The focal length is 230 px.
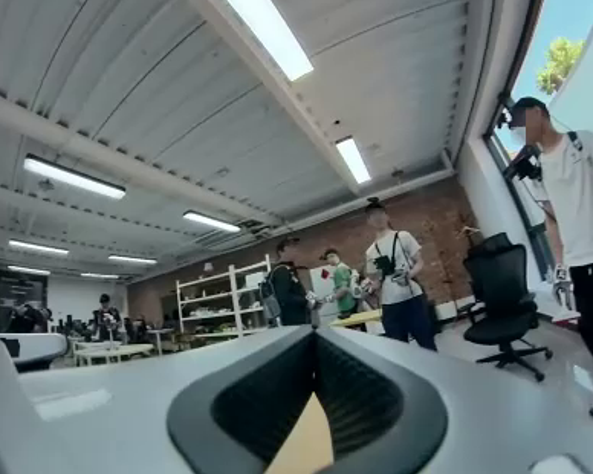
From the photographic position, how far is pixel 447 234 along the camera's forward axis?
3431 millimetres

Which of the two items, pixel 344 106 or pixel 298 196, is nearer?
pixel 344 106

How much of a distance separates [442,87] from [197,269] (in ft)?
18.05

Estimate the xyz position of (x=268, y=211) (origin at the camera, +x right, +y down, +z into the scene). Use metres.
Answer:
(-0.574, -0.505, 4.633)

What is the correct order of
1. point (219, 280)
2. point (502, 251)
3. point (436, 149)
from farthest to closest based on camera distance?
point (219, 280)
point (436, 149)
point (502, 251)

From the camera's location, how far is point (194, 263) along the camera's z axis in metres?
5.14

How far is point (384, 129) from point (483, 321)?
8.050 ft

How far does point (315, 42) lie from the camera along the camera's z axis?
1.46 metres

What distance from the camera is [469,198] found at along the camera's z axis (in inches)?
127.88

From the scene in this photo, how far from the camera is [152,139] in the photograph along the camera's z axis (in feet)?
7.13

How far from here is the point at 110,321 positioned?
333.6cm

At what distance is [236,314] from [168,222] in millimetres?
2230

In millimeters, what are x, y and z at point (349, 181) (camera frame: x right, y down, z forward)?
(831, -880, 3509)

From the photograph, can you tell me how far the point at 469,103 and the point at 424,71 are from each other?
0.77 metres

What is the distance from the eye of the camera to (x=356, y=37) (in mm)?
1435

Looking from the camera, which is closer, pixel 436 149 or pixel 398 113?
pixel 398 113

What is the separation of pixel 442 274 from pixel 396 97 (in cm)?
285.6

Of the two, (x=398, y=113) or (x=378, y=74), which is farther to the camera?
(x=398, y=113)

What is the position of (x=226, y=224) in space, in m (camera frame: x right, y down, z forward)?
(-1.199, -0.214, 3.924)

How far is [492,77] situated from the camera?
1481 mm

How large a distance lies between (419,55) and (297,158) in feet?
6.33

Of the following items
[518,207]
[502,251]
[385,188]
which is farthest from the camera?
[385,188]

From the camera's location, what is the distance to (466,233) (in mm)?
3235
